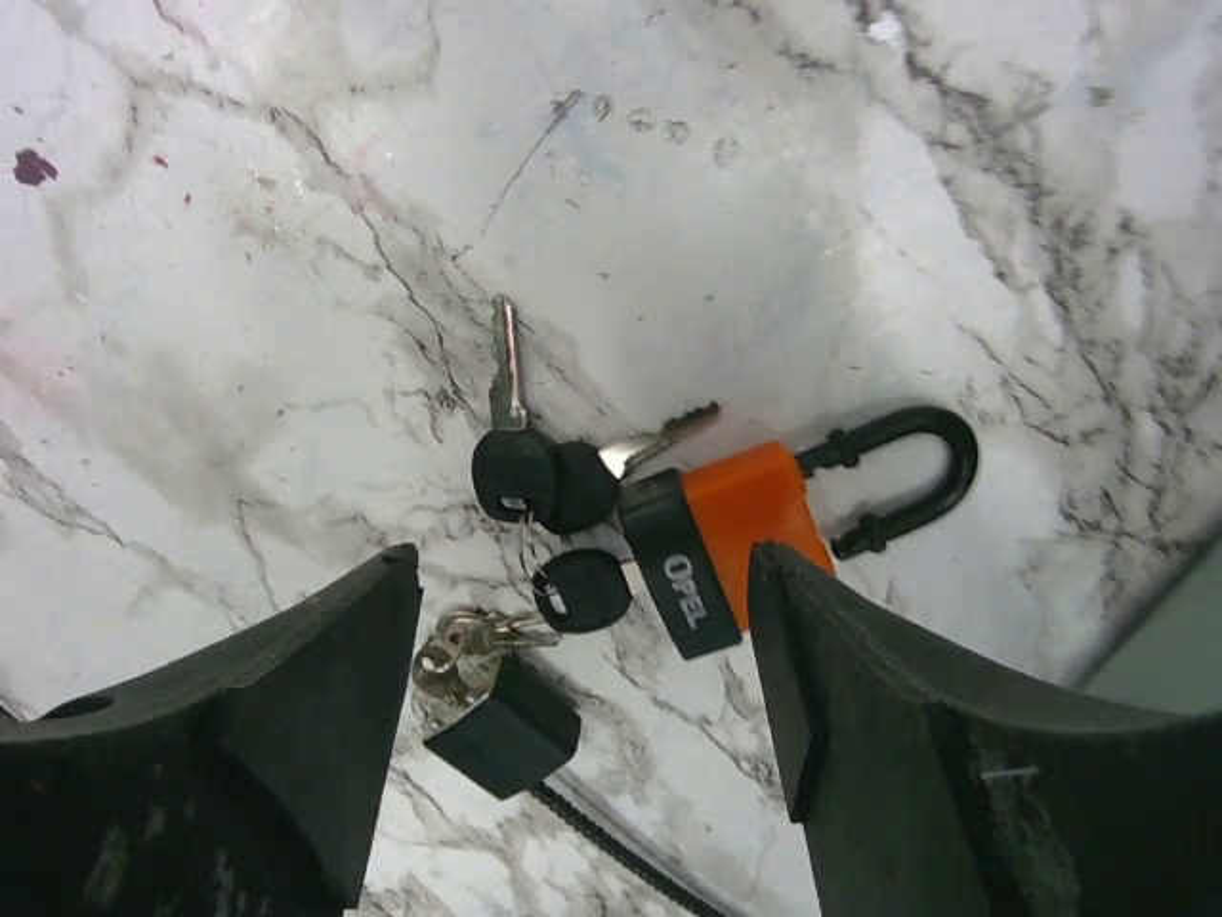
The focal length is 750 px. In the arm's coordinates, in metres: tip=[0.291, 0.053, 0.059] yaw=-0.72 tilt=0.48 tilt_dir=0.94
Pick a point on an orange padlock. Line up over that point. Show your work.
Orange padlock: at (694, 526)
Going straight down, the gripper lands at: (600, 485)
Offset right in the image ≈ 0.022 m
Offset up in the image ≈ -0.004 m
Image right, in the arm's axes = (cos(yaw), sin(yaw)) = (cos(-0.72), sin(-0.72)) = (0.752, -0.659)
Image up, in the arm's axes = (-sin(yaw), cos(yaw)) = (0.659, 0.752)
Move = offset right · image right + offset up · image up = 0.022 · (0.752, -0.659) + (-0.004) · (0.659, 0.752) = (0.014, -0.018) m
New position = tip + move = (0.291, 0.053) + (0.014, -0.018) = (0.305, 0.035) m
Length of the move = √(0.014² + (-0.018)²) = 0.023 m
Lined up before the move (within 0.02 m)? 0.023 ≥ 0.02, so no
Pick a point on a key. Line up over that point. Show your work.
Key: at (510, 459)
Going straight down, the gripper lands at: (600, 485)
Offset right in the image ≈ -0.021 m
Offset up in the image ≈ 0.008 m
Image right, in the arm's axes = (cos(yaw), sin(yaw)) = (cos(-0.72), sin(-0.72)) = (0.752, -0.659)
Image up, in the arm's axes = (-sin(yaw), cos(yaw)) = (0.659, 0.752)
Move = offset right · image right + offset up · image up = -0.021 · (0.752, -0.659) + 0.008 · (0.659, 0.752) = (-0.011, 0.020) m
New position = tip + move = (0.291, 0.053) + (-0.011, 0.020) = (0.280, 0.073) m
Length of the move = √((-0.011)² + 0.020²) = 0.023 m
Lined up before the move (within 0.02 m)? 0.023 ≥ 0.02, so no
